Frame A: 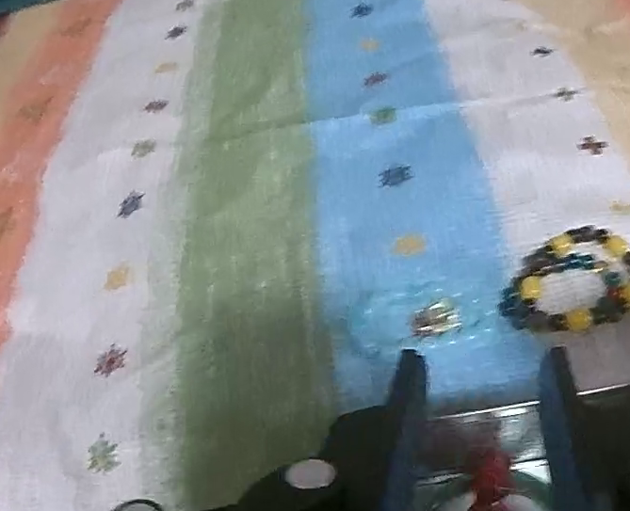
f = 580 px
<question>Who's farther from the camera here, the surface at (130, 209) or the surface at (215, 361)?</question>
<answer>surface at (130, 209)</answer>
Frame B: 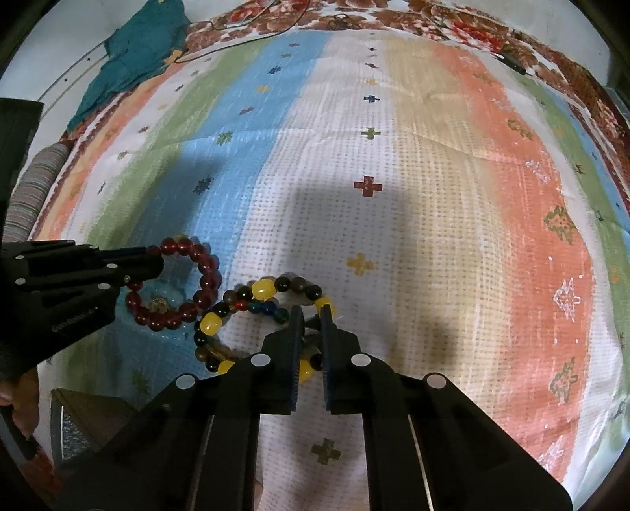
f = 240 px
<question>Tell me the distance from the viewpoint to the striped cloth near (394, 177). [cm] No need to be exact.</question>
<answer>17</answer>
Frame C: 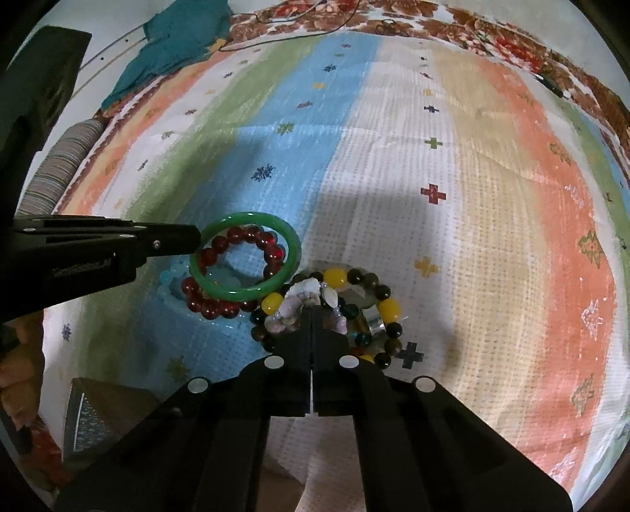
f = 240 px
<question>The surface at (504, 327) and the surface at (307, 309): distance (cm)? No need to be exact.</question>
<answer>13</answer>
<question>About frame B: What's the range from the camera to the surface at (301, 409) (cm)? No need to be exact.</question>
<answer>12</answer>
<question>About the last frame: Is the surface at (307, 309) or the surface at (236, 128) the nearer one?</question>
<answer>surface at (307, 309)</answer>
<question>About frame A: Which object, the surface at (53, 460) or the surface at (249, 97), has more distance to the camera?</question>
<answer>surface at (249, 97)</answer>
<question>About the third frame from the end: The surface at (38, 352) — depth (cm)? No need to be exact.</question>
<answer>33</answer>
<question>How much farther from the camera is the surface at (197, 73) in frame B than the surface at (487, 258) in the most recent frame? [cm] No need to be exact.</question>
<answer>19</answer>
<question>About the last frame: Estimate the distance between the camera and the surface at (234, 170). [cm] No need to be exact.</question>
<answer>21</answer>
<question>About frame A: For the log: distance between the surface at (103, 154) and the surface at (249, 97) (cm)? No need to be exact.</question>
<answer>13</answer>
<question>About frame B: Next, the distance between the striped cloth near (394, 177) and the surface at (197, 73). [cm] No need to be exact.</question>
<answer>44</answer>
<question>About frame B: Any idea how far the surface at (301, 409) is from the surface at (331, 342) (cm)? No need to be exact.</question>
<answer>6</answer>
